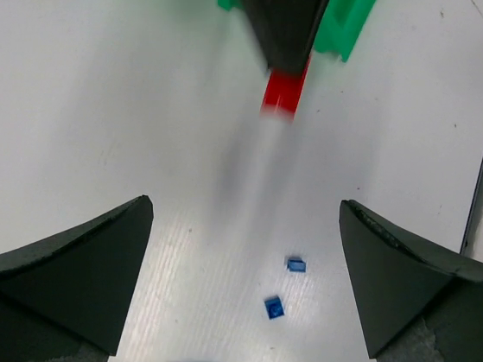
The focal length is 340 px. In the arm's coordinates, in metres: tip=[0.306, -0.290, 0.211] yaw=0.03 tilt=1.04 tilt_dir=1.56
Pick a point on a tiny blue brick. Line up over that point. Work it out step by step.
Tiny blue brick: pixel (273, 304)
Where the gripper would land: (238, 211)
Offset right in the image ≈ 0.036 m
Offset up in the image ≈ -0.091 m
Image right, in the arm's axes = (cos(yaw), sin(yaw)) = (cos(0.03), sin(0.03)) = (1.000, 0.030)
Image up, in the arm's axes = (-sin(yaw), cos(yaw)) = (-0.030, 1.000)
Move = offset right * image right + offset up * image up = 0.036 * (1.000, 0.030) + (-0.091) * (-0.030, 1.000) = (0.039, -0.090) m
Target = tip + move = (0.306, -0.290) + (0.039, -0.090) = (0.345, -0.380) m
Length of the move = sqrt(0.039^2 + (-0.090)^2) = 0.098 m
Lined up before the move (within 0.02 m)? 0.098 >= 0.02, so no
